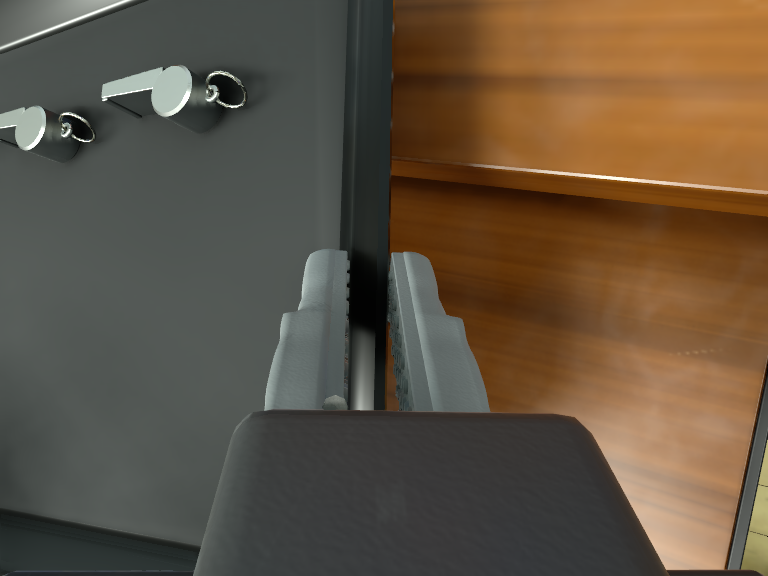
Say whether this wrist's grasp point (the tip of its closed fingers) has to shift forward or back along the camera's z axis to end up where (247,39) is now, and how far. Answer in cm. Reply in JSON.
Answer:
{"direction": "forward", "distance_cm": 5.2}

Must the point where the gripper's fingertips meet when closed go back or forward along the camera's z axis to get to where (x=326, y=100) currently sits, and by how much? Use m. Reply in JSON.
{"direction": "forward", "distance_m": 0.031}

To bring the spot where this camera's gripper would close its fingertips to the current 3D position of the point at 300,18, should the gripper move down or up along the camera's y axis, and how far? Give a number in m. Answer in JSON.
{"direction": "up", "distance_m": 0.094}

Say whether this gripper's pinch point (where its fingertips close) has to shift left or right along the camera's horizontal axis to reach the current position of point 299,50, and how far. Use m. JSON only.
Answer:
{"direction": "left", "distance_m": 0.026}

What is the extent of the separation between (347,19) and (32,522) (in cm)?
22.8

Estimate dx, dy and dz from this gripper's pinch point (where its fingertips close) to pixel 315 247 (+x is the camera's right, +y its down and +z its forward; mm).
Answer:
(-18, -10, 24)

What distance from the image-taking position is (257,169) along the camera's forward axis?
209 millimetres

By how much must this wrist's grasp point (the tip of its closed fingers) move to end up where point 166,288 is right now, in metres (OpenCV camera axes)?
(-0.078, 0.003, 0.051)

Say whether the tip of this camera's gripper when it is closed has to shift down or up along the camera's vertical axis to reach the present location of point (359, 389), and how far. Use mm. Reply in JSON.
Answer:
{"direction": "down", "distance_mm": 31}

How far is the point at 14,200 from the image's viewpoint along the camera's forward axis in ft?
0.888

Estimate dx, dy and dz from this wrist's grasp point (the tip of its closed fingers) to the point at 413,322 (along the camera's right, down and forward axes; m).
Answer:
(0.011, 0.011, -0.039)

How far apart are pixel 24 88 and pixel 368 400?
0.246 meters

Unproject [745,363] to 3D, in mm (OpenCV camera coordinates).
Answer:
(155, 32, 250)

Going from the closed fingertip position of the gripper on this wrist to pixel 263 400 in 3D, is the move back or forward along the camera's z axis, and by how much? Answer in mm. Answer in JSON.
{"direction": "forward", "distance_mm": 24}

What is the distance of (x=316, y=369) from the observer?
0.109 meters

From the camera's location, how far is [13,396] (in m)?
0.250

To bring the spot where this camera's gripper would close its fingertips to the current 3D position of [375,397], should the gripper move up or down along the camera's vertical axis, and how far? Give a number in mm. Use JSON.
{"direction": "down", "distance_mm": 32}

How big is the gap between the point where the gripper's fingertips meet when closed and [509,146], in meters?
0.077

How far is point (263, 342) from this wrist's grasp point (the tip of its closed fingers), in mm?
50
